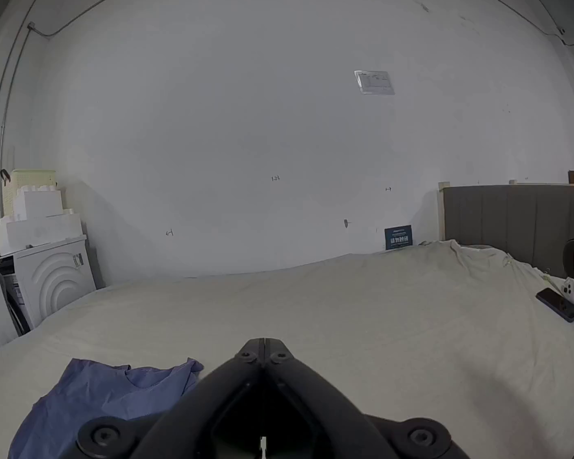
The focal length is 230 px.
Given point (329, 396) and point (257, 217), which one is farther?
point (257, 217)

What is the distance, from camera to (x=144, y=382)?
1.110 ft

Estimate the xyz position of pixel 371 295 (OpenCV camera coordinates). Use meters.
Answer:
(0.271, 0.203, 0.680)

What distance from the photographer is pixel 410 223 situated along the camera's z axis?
1222 mm

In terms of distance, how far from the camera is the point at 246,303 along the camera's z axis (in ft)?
2.462

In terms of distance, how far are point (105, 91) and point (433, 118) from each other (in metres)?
2.169

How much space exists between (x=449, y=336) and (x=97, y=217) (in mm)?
1820

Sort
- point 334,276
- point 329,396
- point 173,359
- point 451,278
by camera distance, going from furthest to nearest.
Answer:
point 334,276 > point 451,278 > point 173,359 > point 329,396

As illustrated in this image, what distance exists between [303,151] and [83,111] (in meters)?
1.611

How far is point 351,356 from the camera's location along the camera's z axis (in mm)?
421

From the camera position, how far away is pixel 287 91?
1128mm

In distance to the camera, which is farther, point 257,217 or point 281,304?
point 257,217

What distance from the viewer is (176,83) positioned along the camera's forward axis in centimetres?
109.9

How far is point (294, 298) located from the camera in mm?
750

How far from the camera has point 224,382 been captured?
6.9 cm

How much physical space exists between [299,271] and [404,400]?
0.789m

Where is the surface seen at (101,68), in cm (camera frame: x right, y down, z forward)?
(-132.4, -123.9, 105.0)

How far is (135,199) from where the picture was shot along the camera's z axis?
46.27 inches

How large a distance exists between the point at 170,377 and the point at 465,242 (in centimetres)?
126.8

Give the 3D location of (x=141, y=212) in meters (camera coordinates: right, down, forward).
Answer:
(-0.858, -0.112, 1.185)

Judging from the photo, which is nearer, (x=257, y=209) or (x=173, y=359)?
(x=173, y=359)

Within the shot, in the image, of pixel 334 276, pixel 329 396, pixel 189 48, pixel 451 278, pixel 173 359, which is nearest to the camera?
pixel 329 396

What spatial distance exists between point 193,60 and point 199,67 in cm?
8.2
